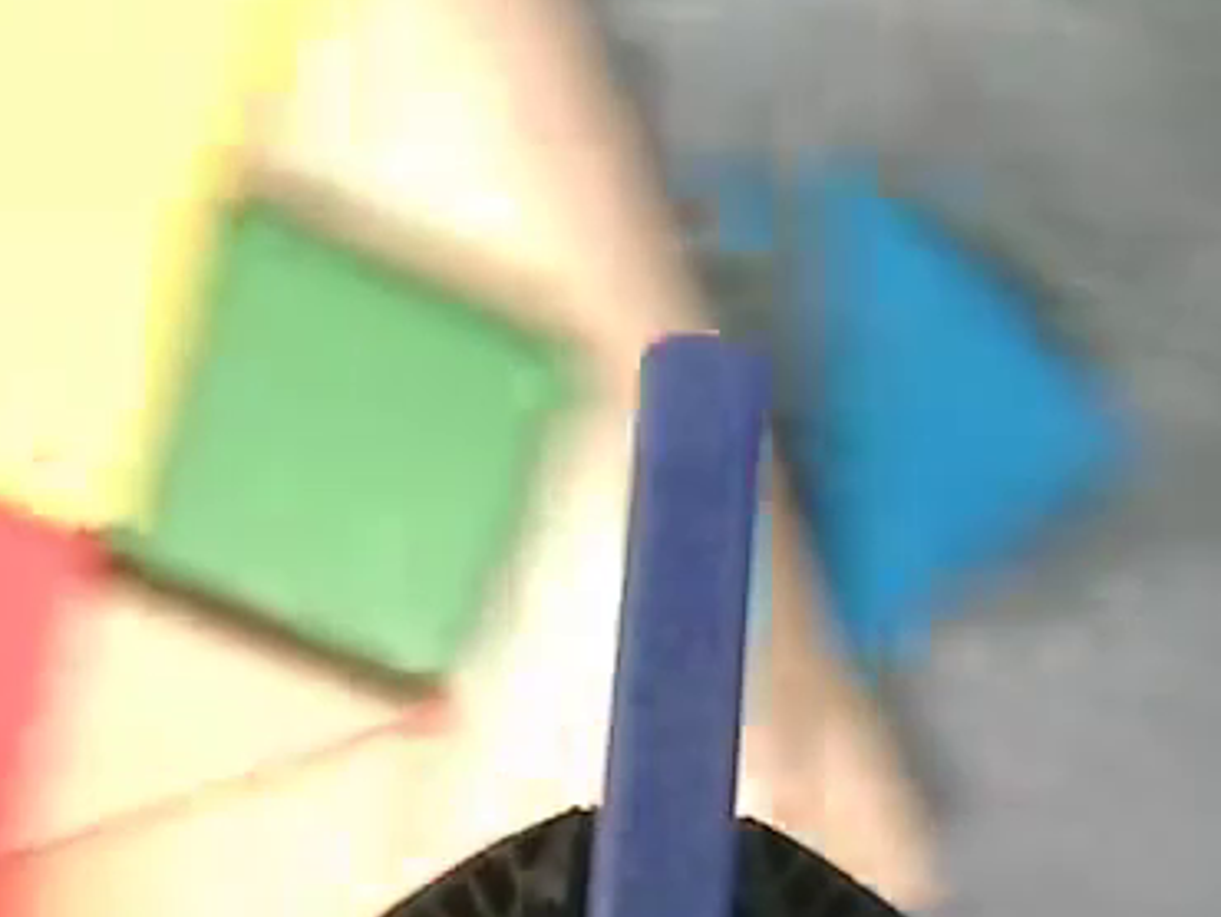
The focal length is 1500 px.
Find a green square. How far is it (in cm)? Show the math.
Position in the image: (338, 437)
Edges: (264, 622), (414, 277)
Span in the image = sqrt((414 - 264)**2 + (622 - 277)**2) = 376 px
Real span ~ 3.8 cm
Depth = focal length * real span / span in the image = 1500 * 3.8 / 376 = 15.2 cm
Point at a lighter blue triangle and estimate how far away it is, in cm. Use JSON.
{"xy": [932, 423], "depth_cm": 14.2}
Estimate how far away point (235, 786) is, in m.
0.16
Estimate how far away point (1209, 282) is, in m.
0.14
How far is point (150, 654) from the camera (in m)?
0.15
